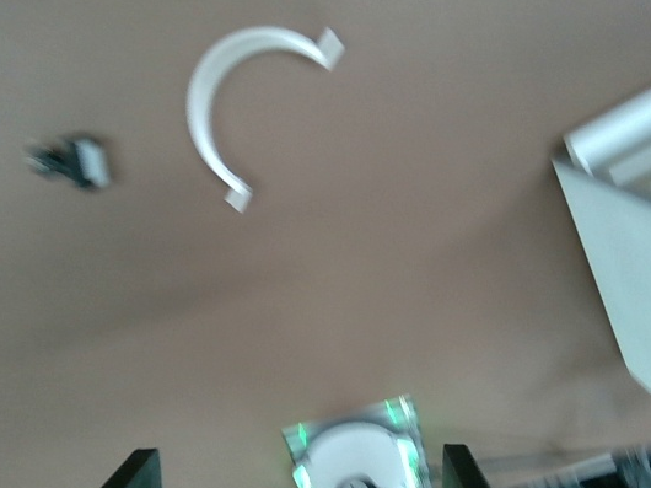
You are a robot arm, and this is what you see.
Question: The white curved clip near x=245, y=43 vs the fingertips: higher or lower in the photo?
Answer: higher

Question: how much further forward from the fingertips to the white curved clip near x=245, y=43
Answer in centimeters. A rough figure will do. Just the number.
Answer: 31

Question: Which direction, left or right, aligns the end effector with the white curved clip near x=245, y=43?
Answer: left

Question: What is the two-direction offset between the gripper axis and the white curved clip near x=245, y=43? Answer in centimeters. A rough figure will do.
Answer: left: 8 and up: 26

